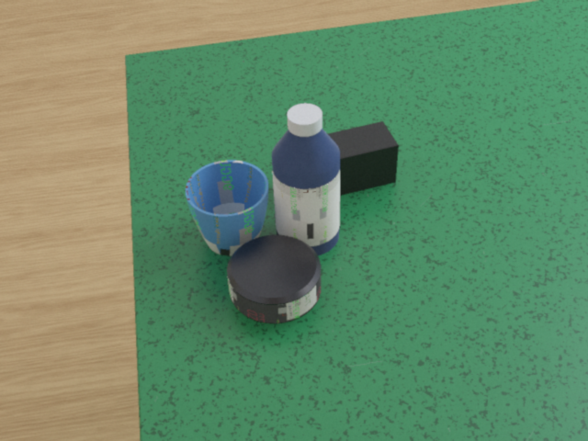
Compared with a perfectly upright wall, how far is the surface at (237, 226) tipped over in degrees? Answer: Approximately 8 degrees
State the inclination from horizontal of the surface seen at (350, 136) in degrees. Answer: Approximately 0 degrees
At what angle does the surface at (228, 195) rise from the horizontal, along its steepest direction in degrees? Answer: Approximately 77 degrees
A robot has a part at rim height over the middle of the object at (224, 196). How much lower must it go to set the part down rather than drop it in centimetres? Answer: Approximately 6 centimeters
